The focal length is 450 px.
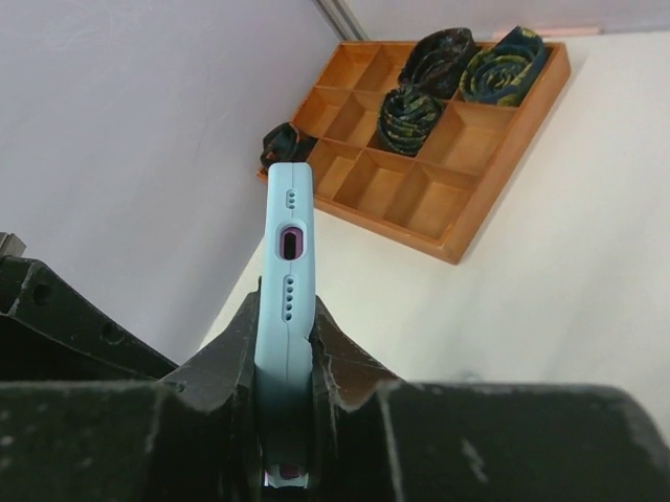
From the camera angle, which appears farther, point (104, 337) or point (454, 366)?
point (454, 366)

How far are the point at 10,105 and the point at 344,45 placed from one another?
0.48 meters

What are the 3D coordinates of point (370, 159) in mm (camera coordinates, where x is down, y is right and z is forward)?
(-122, 45, 611)

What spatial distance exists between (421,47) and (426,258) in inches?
10.72

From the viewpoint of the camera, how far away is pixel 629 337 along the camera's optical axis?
0.40 m

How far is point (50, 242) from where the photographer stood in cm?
53.4

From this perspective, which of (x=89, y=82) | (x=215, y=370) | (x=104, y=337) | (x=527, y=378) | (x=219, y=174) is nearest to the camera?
(x=215, y=370)

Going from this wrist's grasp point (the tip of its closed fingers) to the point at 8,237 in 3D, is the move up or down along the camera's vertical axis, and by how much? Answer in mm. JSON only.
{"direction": "up", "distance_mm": 22}

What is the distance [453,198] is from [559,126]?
133 mm

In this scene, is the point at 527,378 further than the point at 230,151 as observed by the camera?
No

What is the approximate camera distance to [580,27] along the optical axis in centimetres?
56.7

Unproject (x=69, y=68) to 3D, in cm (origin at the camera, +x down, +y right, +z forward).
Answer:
(-21.4, -31.0, 49.7)

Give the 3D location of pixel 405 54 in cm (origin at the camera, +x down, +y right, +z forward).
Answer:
(-27.7, 9.8, 65.1)

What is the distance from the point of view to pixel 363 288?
0.56m

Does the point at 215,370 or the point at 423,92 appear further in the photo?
the point at 423,92

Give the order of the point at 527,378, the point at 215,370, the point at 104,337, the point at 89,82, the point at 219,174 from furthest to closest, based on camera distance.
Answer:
the point at 219,174 > the point at 89,82 > the point at 527,378 > the point at 104,337 > the point at 215,370

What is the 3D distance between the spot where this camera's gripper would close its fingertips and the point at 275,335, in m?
0.05

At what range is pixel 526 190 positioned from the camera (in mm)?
508

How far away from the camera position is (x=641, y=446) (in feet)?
0.11

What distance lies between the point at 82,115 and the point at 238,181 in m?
0.25

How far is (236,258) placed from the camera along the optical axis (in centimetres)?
74.2

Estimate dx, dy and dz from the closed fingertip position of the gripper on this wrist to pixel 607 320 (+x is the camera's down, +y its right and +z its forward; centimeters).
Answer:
(4.4, 25.3, 26.9)

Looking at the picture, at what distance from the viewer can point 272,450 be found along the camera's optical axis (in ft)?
0.31

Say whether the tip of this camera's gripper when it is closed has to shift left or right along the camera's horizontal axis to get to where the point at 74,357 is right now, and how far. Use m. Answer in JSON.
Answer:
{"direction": "left", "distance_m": 0.075}

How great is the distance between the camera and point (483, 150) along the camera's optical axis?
1.819 feet

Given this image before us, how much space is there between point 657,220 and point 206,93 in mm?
545

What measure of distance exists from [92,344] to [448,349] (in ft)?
1.27
